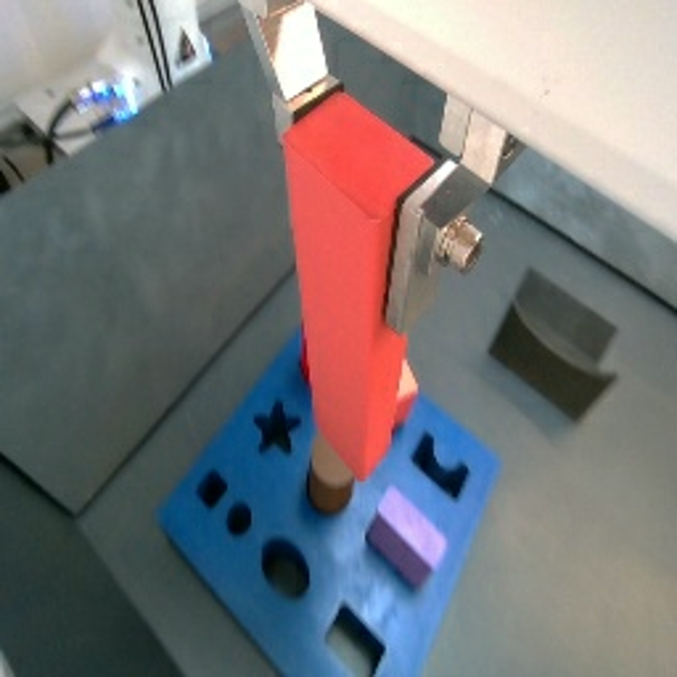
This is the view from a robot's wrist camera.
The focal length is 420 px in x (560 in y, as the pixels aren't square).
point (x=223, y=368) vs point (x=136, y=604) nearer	Point (x=136, y=604)
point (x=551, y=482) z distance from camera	44.8 centimeters
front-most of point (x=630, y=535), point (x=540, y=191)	Point (x=630, y=535)
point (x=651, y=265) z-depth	57.9 centimeters
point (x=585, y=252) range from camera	61.7 centimeters
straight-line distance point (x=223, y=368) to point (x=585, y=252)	54.0 centimeters
